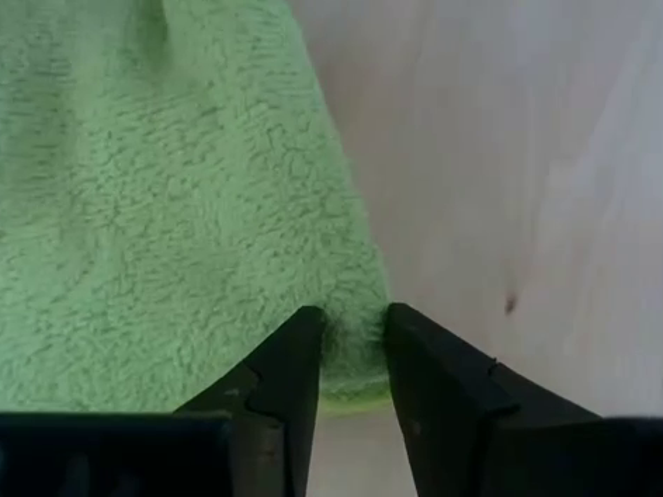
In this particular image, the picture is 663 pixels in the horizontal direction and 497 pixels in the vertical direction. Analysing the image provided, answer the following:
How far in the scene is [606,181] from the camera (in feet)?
0.455

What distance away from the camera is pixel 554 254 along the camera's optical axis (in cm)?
13.3

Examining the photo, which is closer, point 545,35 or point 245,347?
point 245,347

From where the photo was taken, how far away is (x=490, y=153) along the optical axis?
13.5cm

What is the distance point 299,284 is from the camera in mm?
112

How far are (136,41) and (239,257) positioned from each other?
0.216 ft

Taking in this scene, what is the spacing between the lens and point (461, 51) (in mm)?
138

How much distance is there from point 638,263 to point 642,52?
0.218ft

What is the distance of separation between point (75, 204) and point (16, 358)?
0.136ft

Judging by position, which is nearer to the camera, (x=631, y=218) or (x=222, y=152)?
(x=222, y=152)

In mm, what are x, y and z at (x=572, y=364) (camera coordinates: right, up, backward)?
(67, -32, -130)

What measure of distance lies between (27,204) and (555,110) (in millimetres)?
152

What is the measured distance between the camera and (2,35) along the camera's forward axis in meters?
0.117

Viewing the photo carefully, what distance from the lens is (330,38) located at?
5.26 inches

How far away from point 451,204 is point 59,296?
108 mm

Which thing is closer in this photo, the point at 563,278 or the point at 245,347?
the point at 245,347

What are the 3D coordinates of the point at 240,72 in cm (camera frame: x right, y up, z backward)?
(-2.3, 4.5, -11.6)

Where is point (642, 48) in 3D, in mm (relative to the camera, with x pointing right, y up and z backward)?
(97, 62, -147)

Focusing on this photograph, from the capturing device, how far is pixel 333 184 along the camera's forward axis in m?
0.114

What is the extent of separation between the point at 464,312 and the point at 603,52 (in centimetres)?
9.3

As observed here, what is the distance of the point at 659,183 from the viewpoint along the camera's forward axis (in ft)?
0.462
